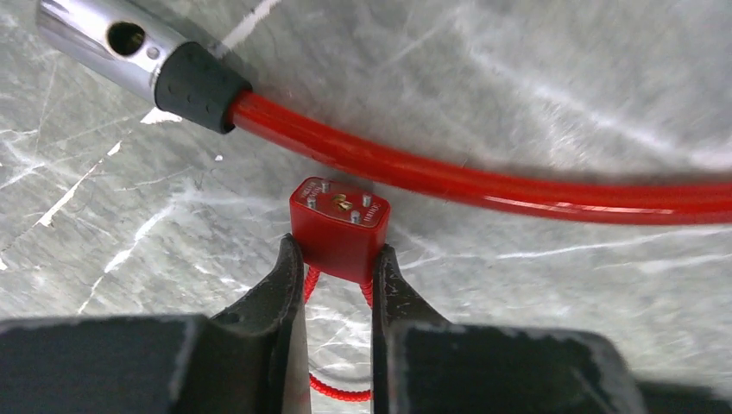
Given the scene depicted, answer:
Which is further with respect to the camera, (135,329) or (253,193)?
(253,193)

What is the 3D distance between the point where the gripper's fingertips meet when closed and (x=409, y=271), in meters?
0.029

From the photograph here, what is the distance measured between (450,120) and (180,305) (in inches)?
7.27

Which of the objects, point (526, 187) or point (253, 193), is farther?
point (253, 193)

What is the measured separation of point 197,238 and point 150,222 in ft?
0.082

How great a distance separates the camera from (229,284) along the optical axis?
19.4 cm

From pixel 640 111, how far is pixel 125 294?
26.4 centimetres

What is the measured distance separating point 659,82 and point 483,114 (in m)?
0.047

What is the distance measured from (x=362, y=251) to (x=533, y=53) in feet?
0.263

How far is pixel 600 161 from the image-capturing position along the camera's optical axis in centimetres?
11.8

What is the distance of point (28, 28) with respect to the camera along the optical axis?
0.138 m

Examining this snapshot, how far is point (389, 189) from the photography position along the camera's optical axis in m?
0.141

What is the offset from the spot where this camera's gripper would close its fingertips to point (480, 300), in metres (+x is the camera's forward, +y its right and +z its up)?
(0.012, 0.056, -0.022)

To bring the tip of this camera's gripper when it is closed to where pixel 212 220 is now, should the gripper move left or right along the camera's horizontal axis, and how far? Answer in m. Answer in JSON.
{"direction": "left", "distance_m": 0.064}

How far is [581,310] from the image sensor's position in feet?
0.500

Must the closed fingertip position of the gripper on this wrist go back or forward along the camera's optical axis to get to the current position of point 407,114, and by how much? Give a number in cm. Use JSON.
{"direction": "back", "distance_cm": 2.5}

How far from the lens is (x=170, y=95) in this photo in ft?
0.371

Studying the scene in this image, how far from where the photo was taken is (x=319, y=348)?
0.206m

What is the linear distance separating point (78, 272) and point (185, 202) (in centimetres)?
11.1

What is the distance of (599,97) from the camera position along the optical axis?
0.109 m

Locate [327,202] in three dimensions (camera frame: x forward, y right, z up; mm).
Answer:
(127, -13, 2)

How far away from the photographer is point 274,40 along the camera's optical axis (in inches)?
4.75

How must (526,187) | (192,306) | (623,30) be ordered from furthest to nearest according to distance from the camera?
(192,306) → (526,187) → (623,30)

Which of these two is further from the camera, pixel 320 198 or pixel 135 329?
pixel 320 198

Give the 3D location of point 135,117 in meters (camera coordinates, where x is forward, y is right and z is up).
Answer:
(0.150, -0.093, 0.037)

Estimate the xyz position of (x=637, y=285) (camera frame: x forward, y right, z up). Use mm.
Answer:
(140, 103, -29)

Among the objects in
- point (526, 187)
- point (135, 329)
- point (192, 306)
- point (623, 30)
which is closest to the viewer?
point (135, 329)
